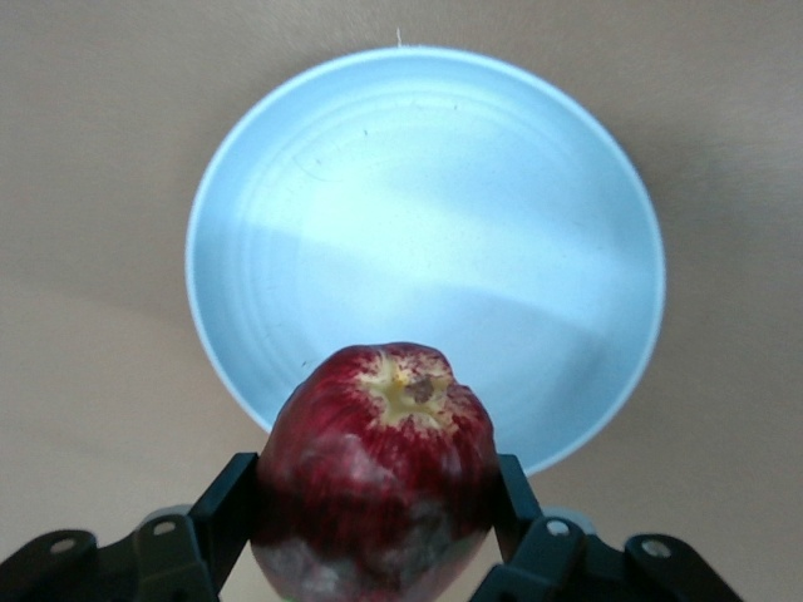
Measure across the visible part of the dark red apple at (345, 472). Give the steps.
Physical size ≈ 6.6 cm
Opposite edges: (257, 472), (497, 472)
Size in pixels = 497 - 257 = 240 px
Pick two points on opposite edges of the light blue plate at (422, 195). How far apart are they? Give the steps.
Physical size ≈ 19.3 cm
Opposite edges: (192, 212), (664, 290)
Size in pixels = √((664 - 192)² + (290 - 212)²) = 478 px
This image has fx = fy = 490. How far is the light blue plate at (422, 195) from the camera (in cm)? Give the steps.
Distance from the camera = focal length × physical size / size in pixels = 490 × 19.3 / 478 = 19.8 cm
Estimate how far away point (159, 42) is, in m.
0.201
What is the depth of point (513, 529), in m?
0.123
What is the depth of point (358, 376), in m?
0.126
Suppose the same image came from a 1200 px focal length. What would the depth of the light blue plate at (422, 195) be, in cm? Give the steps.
Distance from the camera = focal length × physical size / size in pixels = 1200 × 19.3 / 478 = 48.5 cm
